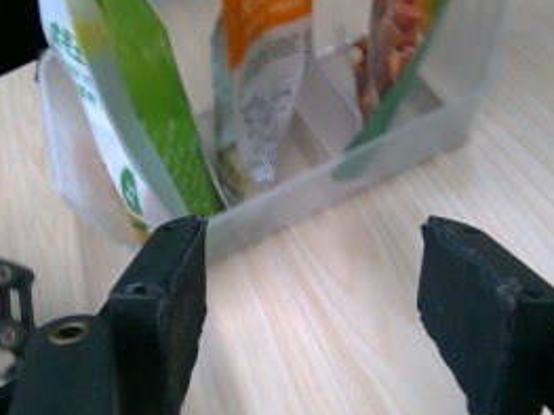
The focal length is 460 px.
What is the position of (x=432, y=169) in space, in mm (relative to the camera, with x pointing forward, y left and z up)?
(283, -96, 23)

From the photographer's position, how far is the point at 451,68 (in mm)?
285

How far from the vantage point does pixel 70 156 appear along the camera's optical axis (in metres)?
0.241

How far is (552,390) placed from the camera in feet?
0.227

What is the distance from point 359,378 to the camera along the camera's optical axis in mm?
228

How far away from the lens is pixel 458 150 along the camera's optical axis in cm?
28.6

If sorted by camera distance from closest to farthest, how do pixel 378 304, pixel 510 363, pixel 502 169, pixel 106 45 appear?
pixel 510 363 < pixel 106 45 < pixel 378 304 < pixel 502 169

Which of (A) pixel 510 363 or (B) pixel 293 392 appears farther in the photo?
(B) pixel 293 392

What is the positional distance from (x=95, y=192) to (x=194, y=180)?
0.194 feet

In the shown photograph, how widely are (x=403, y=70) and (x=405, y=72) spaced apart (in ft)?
0.034

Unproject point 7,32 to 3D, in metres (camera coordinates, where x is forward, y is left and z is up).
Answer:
(0.811, 0.483, 0.313)

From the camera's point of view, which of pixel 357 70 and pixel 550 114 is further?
pixel 357 70

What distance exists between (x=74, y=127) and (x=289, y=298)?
160 mm

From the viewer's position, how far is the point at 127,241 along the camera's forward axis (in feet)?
0.801

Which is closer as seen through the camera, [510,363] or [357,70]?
[510,363]

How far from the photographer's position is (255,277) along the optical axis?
270 millimetres

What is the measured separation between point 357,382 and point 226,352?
71 mm

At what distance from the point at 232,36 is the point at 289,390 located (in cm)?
17.7

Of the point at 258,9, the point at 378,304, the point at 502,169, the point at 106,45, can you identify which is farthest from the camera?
the point at 502,169

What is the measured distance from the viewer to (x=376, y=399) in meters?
0.221

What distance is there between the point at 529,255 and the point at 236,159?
0.164m

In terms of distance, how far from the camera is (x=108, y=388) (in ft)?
0.183

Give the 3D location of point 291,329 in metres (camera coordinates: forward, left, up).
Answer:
(0.249, -0.008, -0.067)
